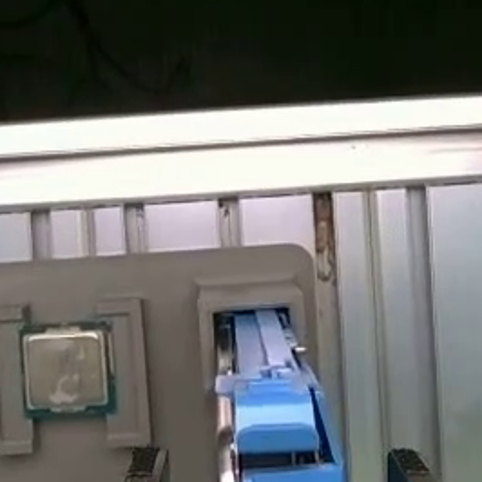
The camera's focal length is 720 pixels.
Relative to the camera, the processor chip at (66, 356) sits at a depth of 28.3 cm.
In reality, the processor chip at (66, 356) is 3.4 cm wide.
